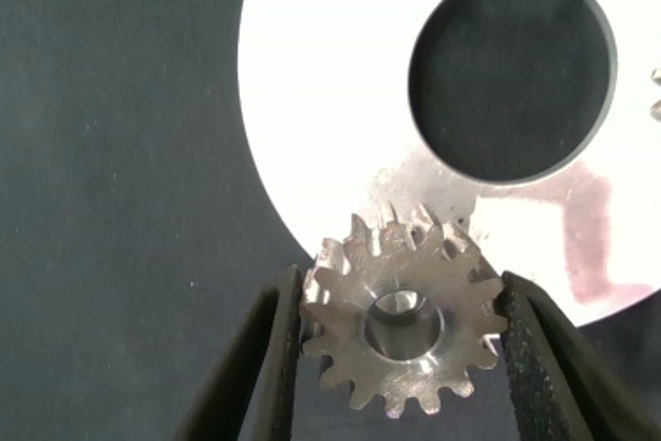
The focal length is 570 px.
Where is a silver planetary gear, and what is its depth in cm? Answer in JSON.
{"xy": [404, 287], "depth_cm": 11.1}
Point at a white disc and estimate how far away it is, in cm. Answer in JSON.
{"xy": [598, 228], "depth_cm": 15.3}
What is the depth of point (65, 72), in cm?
15.8
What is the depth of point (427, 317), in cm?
12.1
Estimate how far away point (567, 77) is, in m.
0.145
